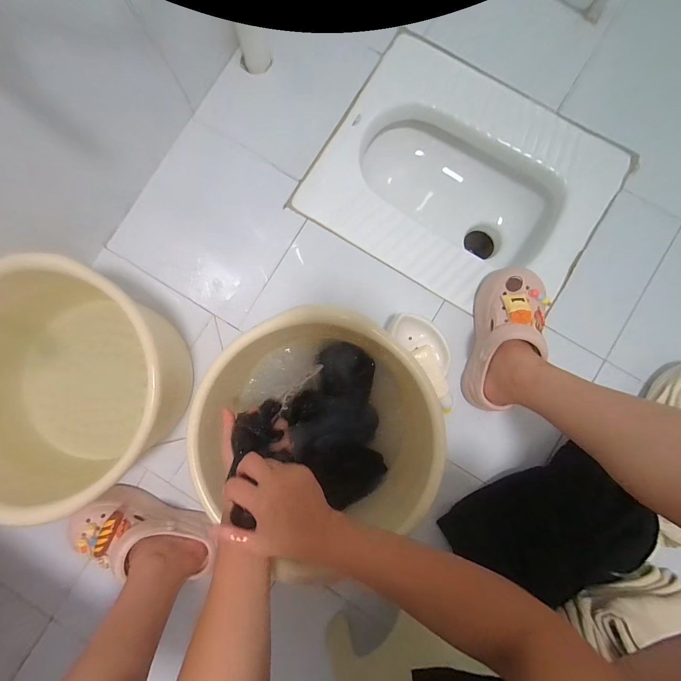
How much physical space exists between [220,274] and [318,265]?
7.69 inches

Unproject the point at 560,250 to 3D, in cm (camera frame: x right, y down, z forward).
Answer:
(41.7, -17.1, 61.0)

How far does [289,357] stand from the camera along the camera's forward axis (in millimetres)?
552

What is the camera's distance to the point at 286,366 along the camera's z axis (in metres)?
0.550

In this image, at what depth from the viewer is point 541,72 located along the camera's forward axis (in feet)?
2.350

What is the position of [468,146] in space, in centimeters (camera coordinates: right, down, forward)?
(26.1, -39.5, 65.4)

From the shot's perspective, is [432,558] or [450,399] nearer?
[432,558]

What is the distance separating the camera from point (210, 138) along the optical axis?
2.146 ft

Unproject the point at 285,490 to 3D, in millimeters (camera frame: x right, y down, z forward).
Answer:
(-58, 157, 335)

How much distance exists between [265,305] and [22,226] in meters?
0.373

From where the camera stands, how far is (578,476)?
0.516 meters

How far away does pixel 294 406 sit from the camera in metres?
0.551

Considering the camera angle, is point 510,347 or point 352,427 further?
point 352,427

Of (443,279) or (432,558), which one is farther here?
(443,279)

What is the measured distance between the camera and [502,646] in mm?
258

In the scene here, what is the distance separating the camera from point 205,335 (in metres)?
0.606

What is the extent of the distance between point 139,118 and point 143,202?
142 millimetres

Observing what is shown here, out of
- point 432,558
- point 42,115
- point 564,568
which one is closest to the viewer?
point 432,558

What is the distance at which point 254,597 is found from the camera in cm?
31.6

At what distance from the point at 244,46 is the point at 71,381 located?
26.90 inches

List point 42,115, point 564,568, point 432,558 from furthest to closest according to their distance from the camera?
point 564,568 > point 42,115 > point 432,558

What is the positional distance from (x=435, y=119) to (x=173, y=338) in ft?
2.159

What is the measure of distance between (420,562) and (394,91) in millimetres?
760
